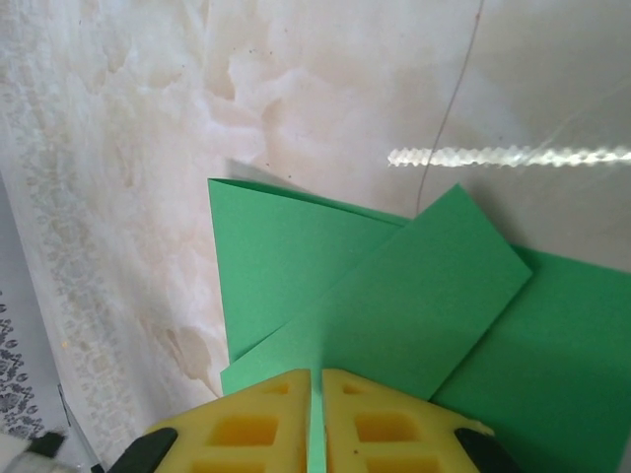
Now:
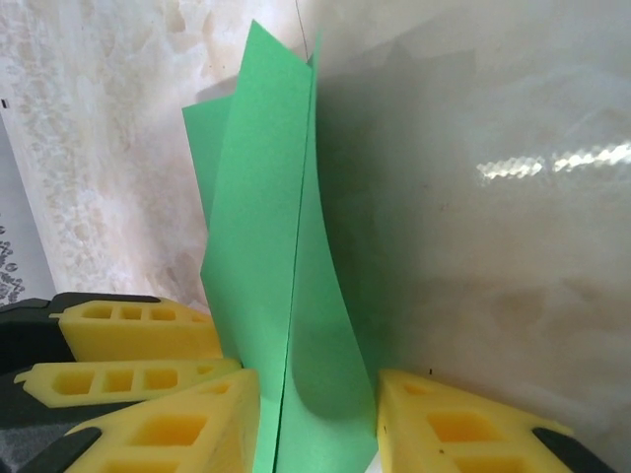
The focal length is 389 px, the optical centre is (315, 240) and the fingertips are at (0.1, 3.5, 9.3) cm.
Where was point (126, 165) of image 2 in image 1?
[128, 200]
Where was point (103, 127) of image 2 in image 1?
[96, 145]
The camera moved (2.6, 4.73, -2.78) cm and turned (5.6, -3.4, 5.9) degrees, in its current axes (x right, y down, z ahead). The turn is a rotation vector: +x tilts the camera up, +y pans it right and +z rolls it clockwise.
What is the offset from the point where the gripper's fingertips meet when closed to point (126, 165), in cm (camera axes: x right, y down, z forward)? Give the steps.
In image 1: (128, 200)
Lens distortion: small
With the camera's turn undone = (128, 200) rotated by (-5.6, 3.4, -5.9) degrees = (155, 256)
Shift in y = 256 - 165 = 91 px
Pixels from centre = 256 - 240 = 16 px
Depth = (focal length * move down - pixels from centre * move ahead) / shift = (389 * 4.73 - 16 * (-2.78)) / 91 = (1839.97 - (-44.48)) / 91 = 1884.45 / 91 = 20.7 cm
Right of the camera: about -10.2 cm
Down from the camera: about -4.1 cm
Offset = (right, down, depth) - fingertips = (-10.2, -4.1, 20.7) - (0.1, 3.5, 9.3) = (-10.3, -7.6, 11.4) cm
Between the fingers? no
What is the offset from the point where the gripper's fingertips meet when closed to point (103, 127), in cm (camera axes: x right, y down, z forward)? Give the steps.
In image 1: (96, 145)
Lens distortion: small
With the camera's turn undone = (96, 145) rotated by (-5.6, 3.4, -5.9) degrees = (122, 207)
Shift in y = 207 - 127 = 80 px
Pixels from centre = 207 - 240 = -33 px
Depth = (focal length * move down - pixels from centre * move ahead) / shift = (389 * 4.73 - (-33) * (-2.78)) / 80 = (1839.97 - 91.74) / 80 = 1748.23 / 80 = 21.9 cm
Right of the camera: about -12.1 cm
Down from the camera: about -6.4 cm
Offset = (right, down, depth) - fingertips = (-12.1, -6.4, 21.9) - (0.1, 3.5, 9.3) = (-12.2, -9.9, 12.6) cm
Between the fingers? no
